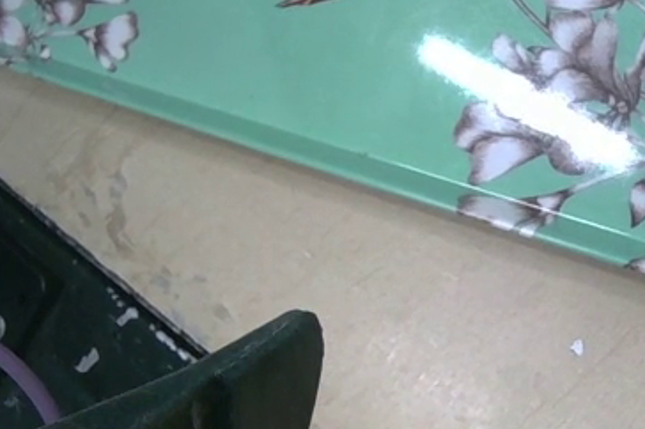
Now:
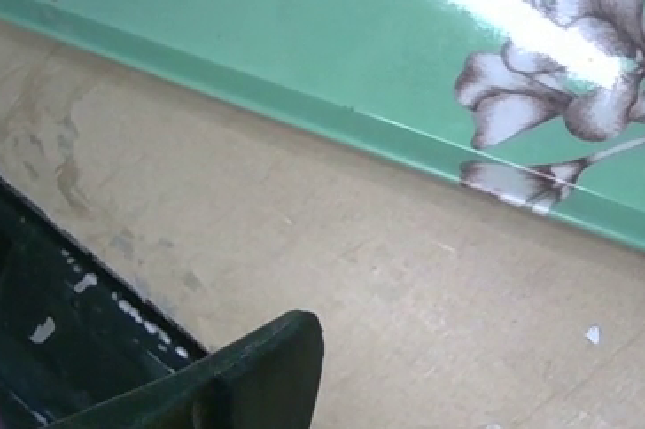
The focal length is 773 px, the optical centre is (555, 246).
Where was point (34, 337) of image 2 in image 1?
[79, 367]
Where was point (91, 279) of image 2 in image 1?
[132, 313]
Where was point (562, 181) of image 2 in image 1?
[547, 210]
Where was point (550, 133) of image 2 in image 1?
[536, 169]
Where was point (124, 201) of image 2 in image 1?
[165, 242]
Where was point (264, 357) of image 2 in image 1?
on the gripper
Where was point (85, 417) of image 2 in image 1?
on the gripper
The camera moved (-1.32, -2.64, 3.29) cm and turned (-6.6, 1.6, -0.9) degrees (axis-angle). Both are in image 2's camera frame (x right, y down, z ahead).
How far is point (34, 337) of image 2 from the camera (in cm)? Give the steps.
Match in image 1: (79, 367)
Lens distortion: too large to triangulate
Depth ≈ 32.0 cm
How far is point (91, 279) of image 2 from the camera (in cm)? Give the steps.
Match in image 1: (132, 313)
Lens distortion: small
With the camera's turn undone = (132, 313) rotated by (6.6, -1.6, 0.9) degrees = (104, 217)
Shift in y = 217 − 279 = -62 px
Pixels from centre = 217 − 246 = -29 px
Depth = (focal length × move down − pixels from centre × move ahead) ÷ shift = (773 × (-2.64) − (-29) × 3.29) ÷ (-62) = (-2040.72 − (-95.41)) ÷ (-62) = -1945.31 ÷ (-62) = 31.4 cm
